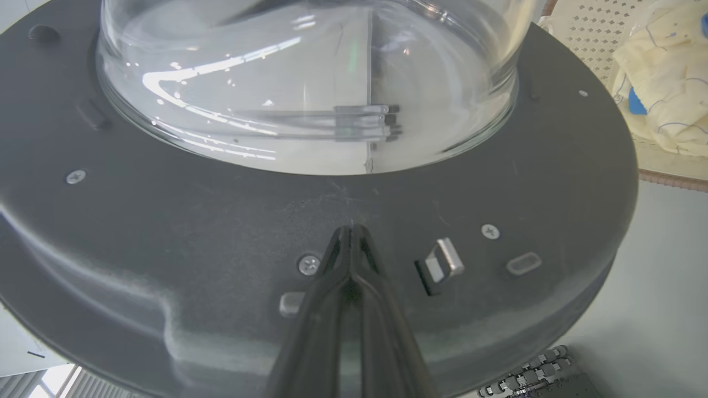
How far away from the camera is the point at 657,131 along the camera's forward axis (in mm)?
282

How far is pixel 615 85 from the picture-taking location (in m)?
0.342

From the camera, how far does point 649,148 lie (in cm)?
29.5

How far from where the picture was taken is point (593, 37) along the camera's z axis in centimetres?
35.5

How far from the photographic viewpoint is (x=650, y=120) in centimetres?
29.0

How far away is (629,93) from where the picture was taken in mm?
322

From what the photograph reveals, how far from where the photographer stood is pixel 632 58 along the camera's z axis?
0.318 metres

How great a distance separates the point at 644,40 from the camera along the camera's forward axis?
31.1cm

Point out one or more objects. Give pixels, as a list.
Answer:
- metal latch (443, 266)
